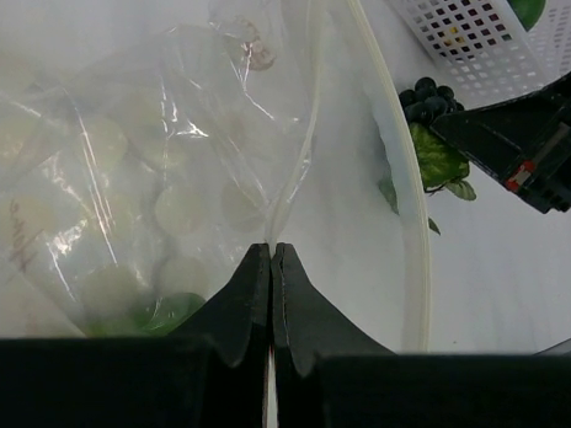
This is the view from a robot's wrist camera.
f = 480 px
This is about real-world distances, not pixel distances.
* **distance the point at x=406, y=105 to the point at x=439, y=96:** 0.028 m
* **the point at x=406, y=105 camera range:** 0.405 m
* **depth at the point at x=439, y=96:** 0.401 m
* **the point at x=11, y=314 camera range:** 0.235 m
* **the point at x=401, y=274 camera depth:** 0.410 m
* **sensor-to-point at x=426, y=415 distance:** 0.032 m
* **the point at x=203, y=322 distance to camera:** 0.087 m
* **sensor-to-point at x=116, y=266 distance:** 0.266 m
